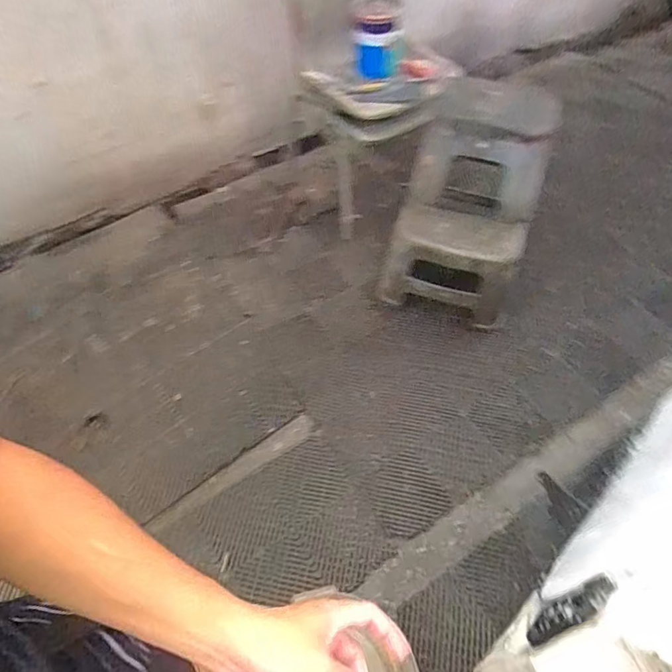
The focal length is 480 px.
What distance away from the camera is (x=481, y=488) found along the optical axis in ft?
4.35

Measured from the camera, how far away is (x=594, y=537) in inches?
21.84

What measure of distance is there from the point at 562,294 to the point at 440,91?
808mm

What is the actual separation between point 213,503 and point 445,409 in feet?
2.39

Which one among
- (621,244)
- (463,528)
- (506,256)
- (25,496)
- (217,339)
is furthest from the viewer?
(621,244)

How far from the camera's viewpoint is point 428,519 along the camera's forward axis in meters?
1.28

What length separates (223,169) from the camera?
6.490 ft

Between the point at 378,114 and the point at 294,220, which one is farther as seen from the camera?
the point at 294,220

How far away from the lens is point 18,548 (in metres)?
0.33

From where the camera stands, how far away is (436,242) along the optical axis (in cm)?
143.2

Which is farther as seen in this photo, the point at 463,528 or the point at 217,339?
the point at 217,339

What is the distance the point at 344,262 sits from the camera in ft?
5.81

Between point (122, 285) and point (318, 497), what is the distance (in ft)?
3.45

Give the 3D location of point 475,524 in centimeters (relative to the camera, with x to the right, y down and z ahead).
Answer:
(37.0, 50.1, 127.0)

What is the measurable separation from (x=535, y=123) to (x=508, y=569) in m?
1.14

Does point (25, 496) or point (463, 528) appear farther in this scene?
point (463, 528)

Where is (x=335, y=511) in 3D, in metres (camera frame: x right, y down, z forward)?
(-0.001, 0.473, 1.290)

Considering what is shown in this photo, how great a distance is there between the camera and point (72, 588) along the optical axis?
0.35 meters

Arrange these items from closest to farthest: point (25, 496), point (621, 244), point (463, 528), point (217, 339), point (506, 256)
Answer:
1. point (25, 496)
2. point (463, 528)
3. point (506, 256)
4. point (217, 339)
5. point (621, 244)

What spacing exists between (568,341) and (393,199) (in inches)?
33.04

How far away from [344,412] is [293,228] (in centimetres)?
77.5

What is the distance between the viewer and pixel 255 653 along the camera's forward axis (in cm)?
36.1

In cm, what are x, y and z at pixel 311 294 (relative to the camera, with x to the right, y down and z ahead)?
(-8.6, -14.8, 170.7)
